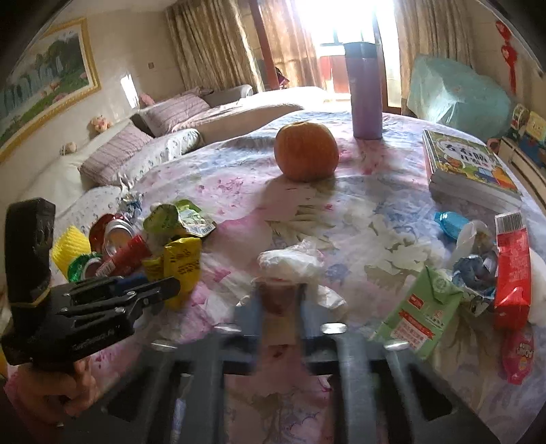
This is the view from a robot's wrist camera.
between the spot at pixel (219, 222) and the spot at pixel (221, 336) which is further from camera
the spot at pixel (219, 222)

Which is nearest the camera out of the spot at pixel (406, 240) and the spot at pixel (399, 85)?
the spot at pixel (406, 240)

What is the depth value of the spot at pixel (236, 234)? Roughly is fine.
about 9 inches

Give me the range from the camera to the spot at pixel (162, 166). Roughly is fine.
about 18 inches

